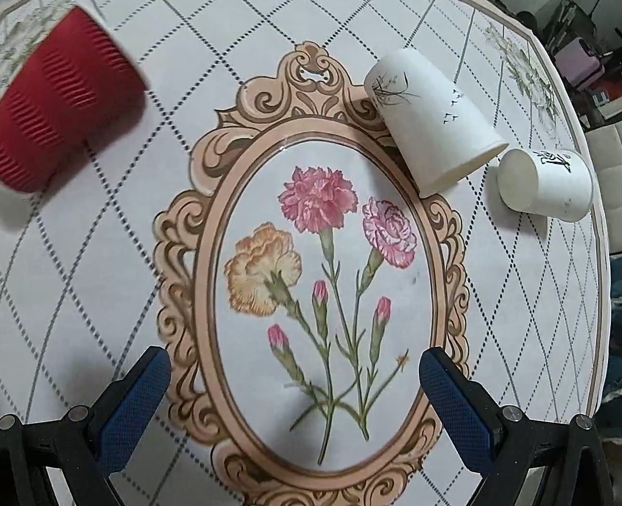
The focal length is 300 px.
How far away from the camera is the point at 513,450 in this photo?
0.050 m

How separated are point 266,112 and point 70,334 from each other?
0.198m

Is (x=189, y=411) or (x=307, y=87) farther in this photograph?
(x=307, y=87)

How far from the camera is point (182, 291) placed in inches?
6.36

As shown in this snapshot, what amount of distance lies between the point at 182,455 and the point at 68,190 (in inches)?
7.61

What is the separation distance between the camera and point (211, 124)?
176 millimetres

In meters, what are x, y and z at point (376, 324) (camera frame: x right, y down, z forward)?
(0.043, 0.046, 0.186)

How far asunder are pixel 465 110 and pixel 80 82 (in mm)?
215

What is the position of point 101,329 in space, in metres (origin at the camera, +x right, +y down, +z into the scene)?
(-0.129, 0.046, 0.146)

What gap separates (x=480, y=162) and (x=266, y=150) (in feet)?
0.451

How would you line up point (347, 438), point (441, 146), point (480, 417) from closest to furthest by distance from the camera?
point (480, 417) < point (441, 146) < point (347, 438)

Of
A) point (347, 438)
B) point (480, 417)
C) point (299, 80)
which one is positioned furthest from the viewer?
point (299, 80)

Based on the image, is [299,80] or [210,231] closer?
[210,231]

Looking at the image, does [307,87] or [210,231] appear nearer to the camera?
[210,231]

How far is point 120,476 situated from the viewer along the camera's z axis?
132 mm

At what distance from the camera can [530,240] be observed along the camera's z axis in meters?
0.234

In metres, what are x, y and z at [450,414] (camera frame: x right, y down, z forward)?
(0.049, 0.055, 0.085)

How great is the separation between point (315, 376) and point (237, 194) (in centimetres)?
12.2

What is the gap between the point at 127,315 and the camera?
152 mm

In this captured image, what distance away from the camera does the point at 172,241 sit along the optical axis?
163 mm

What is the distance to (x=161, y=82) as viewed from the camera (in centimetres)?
17.0

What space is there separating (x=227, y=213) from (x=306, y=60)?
13.7 centimetres

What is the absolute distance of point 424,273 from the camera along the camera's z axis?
0.199m
